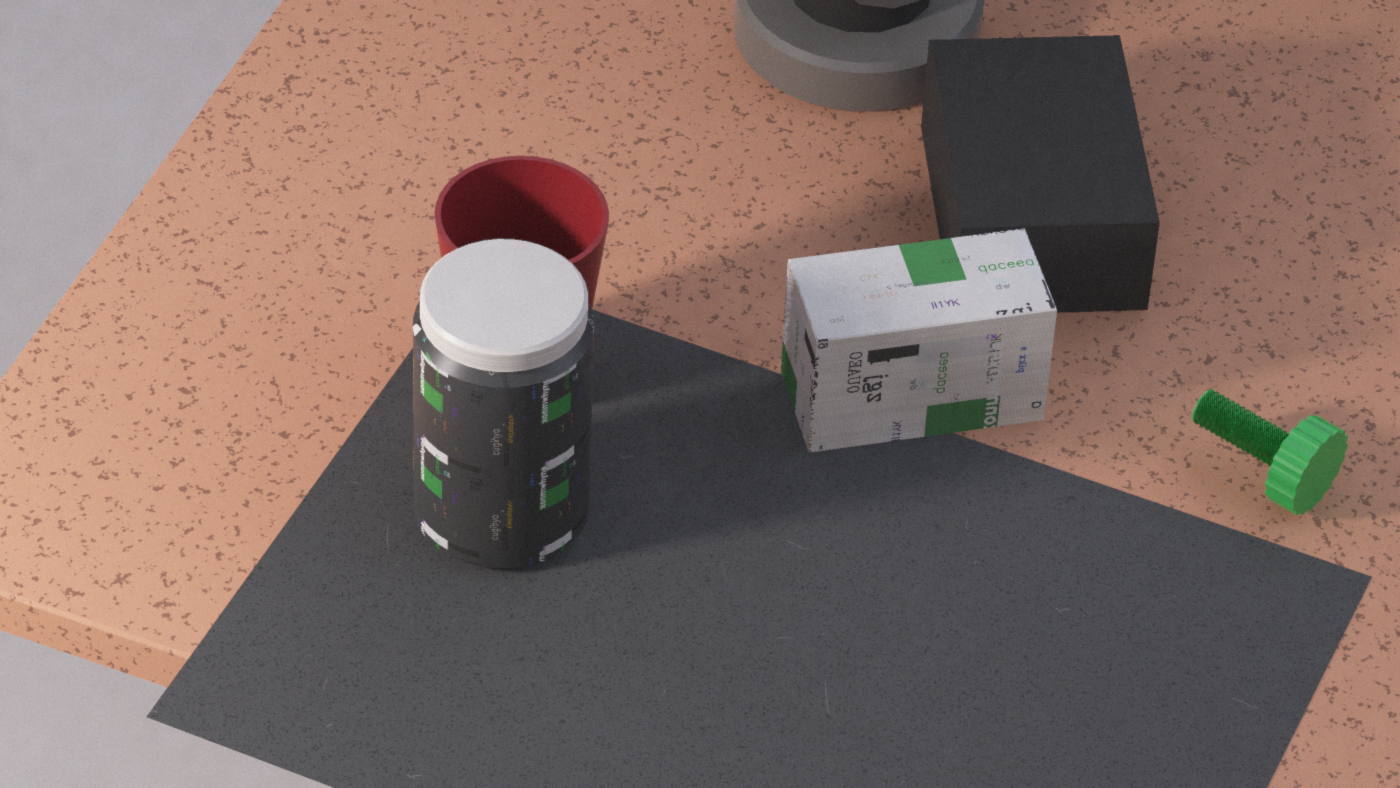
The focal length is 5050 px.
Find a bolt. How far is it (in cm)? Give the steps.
Position in the image: (1287, 454)
Endpoints: (1197, 402), (1332, 479)
Span in the image = √((1332 - 1197)² + (479 - 402)²) = 155 px
Actual span ≈ 7.8 cm
Depth = focal length · actual span / span in the image = 5050 · 7.8 / 155 = 254.1 cm
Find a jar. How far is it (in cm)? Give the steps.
Position in the image: (502, 403)
Endpoints: (503, 239), (503, 567)
Span in the image = 567 - 239 = 328 px
Actual span ≈ 16.4 cm
Depth = focal length · actual span / span in the image = 5050 · 16.4 / 328 = 252.5 cm
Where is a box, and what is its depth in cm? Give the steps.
Position in the image: (917, 339)
Endpoints: (781, 358), (1055, 322)
Span in the image = √((1055 - 781)² + (358 - 322)²) = 276 px
Actual span ≈ 14.2 cm
Depth = focal length · actual span / span in the image = 5050 · 14.2 / 276 = 259.8 cm
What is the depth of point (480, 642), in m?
2.440
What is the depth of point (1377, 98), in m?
2.749
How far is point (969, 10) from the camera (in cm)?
273.5
